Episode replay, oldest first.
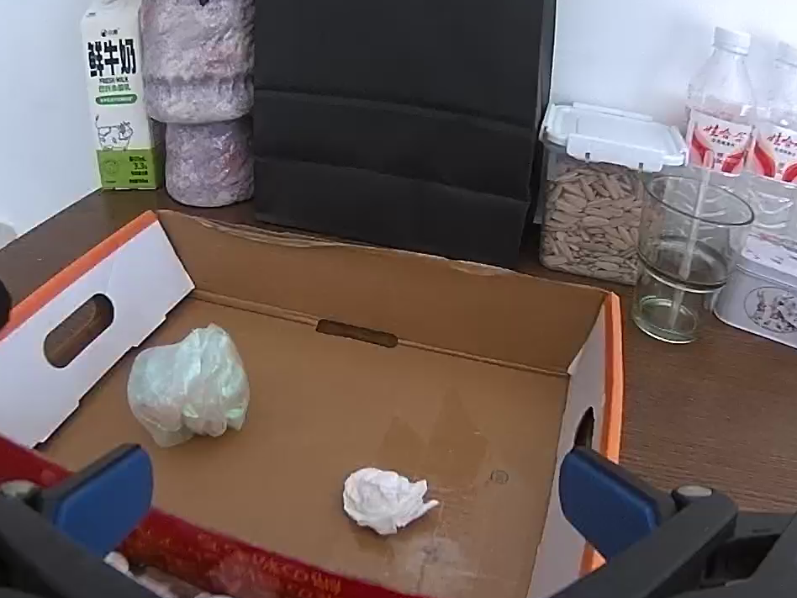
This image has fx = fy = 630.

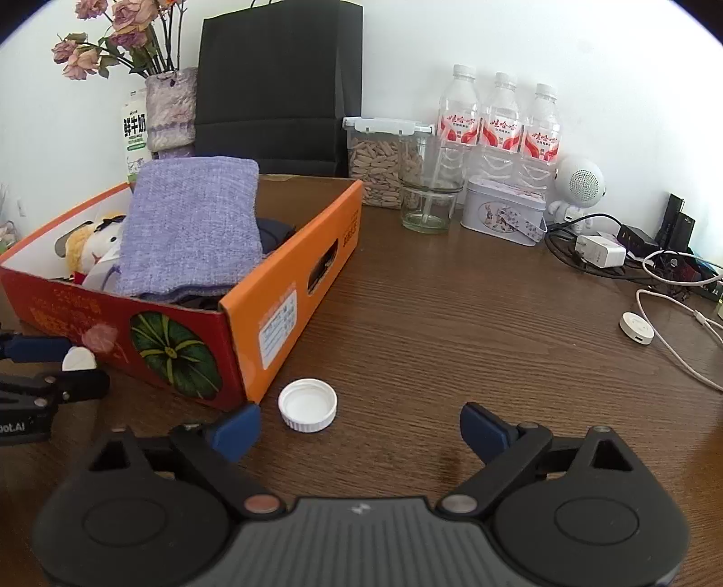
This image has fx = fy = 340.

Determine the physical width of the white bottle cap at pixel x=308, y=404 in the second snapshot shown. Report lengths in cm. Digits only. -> 3.1
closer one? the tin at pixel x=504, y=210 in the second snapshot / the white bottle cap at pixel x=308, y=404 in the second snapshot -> white bottle cap
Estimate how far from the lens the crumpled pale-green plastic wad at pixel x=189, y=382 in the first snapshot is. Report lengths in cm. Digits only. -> 32.0
